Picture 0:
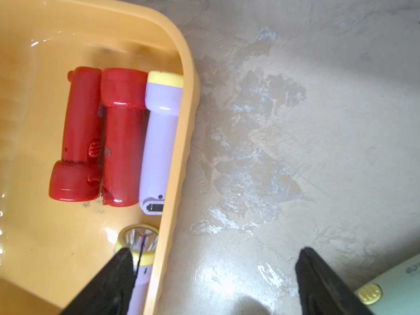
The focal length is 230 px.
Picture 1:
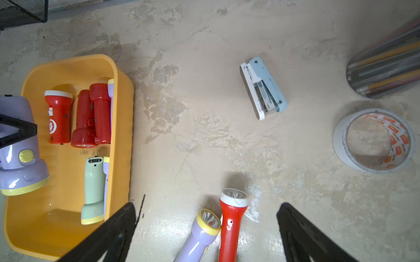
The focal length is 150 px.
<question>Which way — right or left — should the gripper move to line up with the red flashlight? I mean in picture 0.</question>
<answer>left</answer>
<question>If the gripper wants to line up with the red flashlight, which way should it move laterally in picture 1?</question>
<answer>left</answer>
